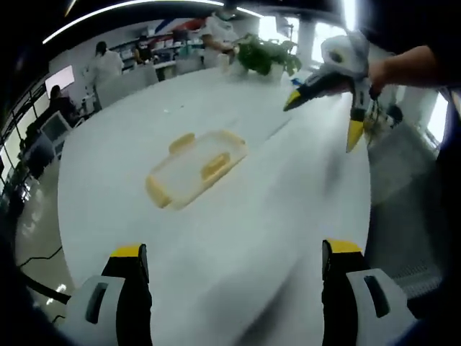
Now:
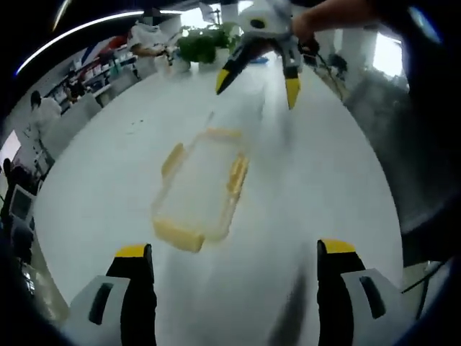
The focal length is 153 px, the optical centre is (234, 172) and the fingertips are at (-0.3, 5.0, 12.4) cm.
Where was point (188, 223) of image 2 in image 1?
[168, 187]
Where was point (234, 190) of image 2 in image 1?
[207, 178]
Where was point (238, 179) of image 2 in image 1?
[215, 171]
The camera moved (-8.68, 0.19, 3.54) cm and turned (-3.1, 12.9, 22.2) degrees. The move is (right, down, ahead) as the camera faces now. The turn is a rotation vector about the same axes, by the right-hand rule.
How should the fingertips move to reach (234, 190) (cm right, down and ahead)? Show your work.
Match in image 1: (207, 178)
Lens distortion: small
With the camera's turn undone = (207, 178) rotated by (3.1, -12.9, -22.2) degrees = (173, 187)
Shift in x = 173 - 234 = -61 px
Pixels from centre = 173 - 234 = -61 px
Depth = (focal length × move right - pixels from centre × move ahead) / shift = (153 × (-8.68) - (-61) × 3.54) / (-61) = (-1328.04 - (-215.94)) / (-61) = -1112.1 / (-61) = 18.2 cm
Right of the camera = (x - centre x) × depth / focal length = (234 - 234) × 18.2 / 153 = 0.0 cm
Down from the camera = (y - centre y) × depth / focal length = (190 - 172) × 18.2 / 153 = 2.1 cm
Offset = (right, down, depth) - fingertips = (0.0, 2.1, 18.2) - (-0.3, 5.0, 12.4) = (0.3, -2.9, 5.8) cm
If I closed now, would that point be between the fingertips? no
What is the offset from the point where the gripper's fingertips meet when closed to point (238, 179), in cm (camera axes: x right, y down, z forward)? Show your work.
Match in image 1: (215, 171)
Lens distortion: small
With the camera's turn undone = (215, 171) rotated by (3.1, -12.9, -22.2) degrees = (179, 177)
Shift in x = 179 - 238 = -59 px
Pixels from centre = 179 - 234 = -55 px
Depth = (focal length × move right - pixels from centre × move ahead) / shift = (153 × (-8.68) - (-55) × 3.54) / (-59) = (-1328.04 - (-194.7)) / (-59) = -1133.34 / (-59) = 19.2 cm
Right of the camera = (x - centre x) × depth / focal length = (238 - 234) × 19.2 / 153 = 0.5 cm
Down from the camera = (y - centre y) × depth / focal length = (179 - 172) × 19.2 / 153 = 0.9 cm
Offset = (right, down, depth) - fingertips = (0.5, 0.9, 19.2) - (-0.3, 5.0, 12.4) = (0.8, -4.1, 6.8) cm
If I closed now, would that point be between the fingertips? no
